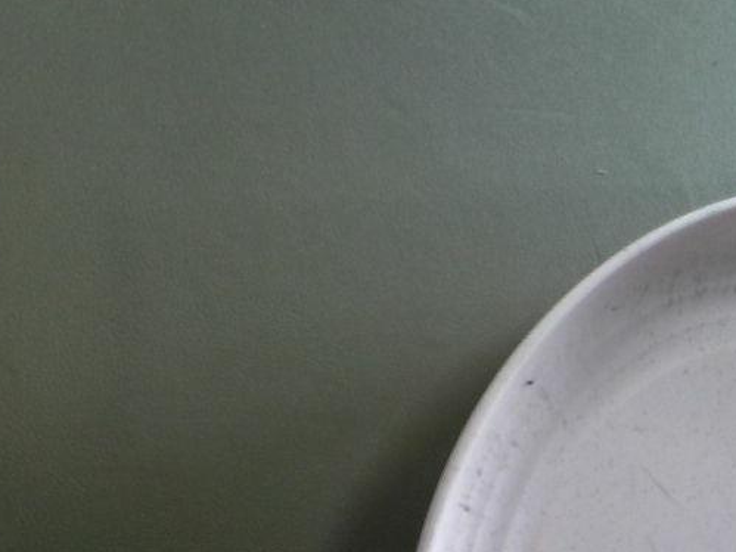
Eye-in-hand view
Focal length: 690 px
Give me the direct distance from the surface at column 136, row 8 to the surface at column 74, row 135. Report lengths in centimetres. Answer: About 3.4 centimetres apart.
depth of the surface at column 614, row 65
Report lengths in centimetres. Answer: About 19.1 centimetres.
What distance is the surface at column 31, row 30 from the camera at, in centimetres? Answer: Close to 16.1 centimetres.
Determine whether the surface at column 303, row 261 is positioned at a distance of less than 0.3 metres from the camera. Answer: Yes
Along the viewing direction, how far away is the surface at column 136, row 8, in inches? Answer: The camera is 6.6 inches from the surface at column 136, row 8.
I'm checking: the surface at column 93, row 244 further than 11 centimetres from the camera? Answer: Yes
